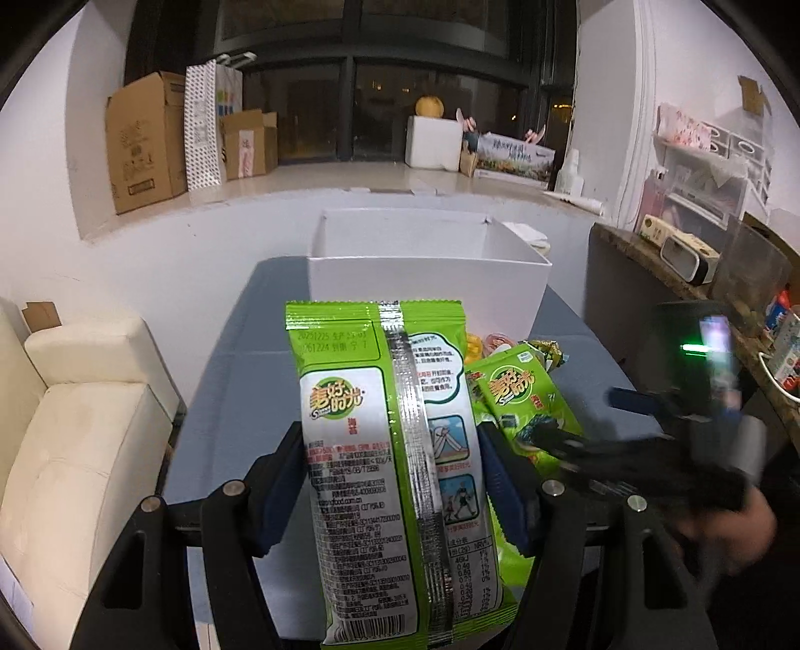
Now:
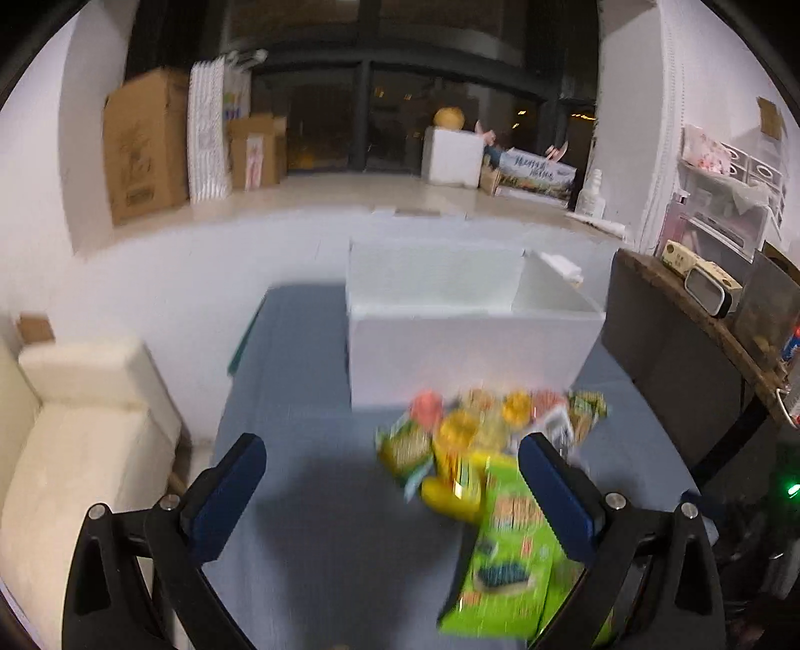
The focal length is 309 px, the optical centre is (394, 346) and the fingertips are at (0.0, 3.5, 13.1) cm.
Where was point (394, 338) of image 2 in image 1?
[346, 278]
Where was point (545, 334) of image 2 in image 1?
[494, 279]
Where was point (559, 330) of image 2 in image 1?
[508, 274]
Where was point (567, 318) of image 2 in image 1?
[514, 263]
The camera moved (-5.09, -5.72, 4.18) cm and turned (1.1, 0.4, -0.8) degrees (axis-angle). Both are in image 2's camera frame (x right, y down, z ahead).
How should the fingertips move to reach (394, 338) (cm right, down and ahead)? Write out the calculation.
Same point in image 1: (346, 278)
Lens distortion: small
Without the rotation = (346, 278) rotated by (-1.1, -0.4, 0.8) degrees = (345, 283)
Shift in y = 283 - 338 = -55 px
Pixels from centre = 283 - 346 = -63 px
Depth = (focal length * move down - pixels from centre * move ahead) / shift = (309 * (-5.72) - (-63) * 4.18) / (-55) = (-1767.48 - (-263.34)) / (-55) = -1504.14 / (-55) = 27.3 cm
Right of the camera = (x - centre x) * depth / focal length = (394 - 394) * 27.3 / 309 = 0.0 cm
Down from the camera = (y - centre y) * depth / focal length = (338 - 346) * 27.3 / 309 = -0.7 cm
Offset = (right, down, depth) - fingertips = (0.0, -0.7, 27.3) - (0.0, 3.5, 13.1) = (0.0, -4.2, 14.2) cm
Between the fingers? no
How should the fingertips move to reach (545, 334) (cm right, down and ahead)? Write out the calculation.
Same point in image 1: (494, 279)
Lens distortion: too large to triangulate
Depth by eye: about 29.8 cm
Right of the camera: about 15.9 cm
Down from the camera: about -1.2 cm
Offset = (right, down, depth) - fingertips = (15.9, -1.2, 29.8) - (0.0, 3.5, 13.1) = (15.9, -4.7, 16.7) cm
Between the fingers? no
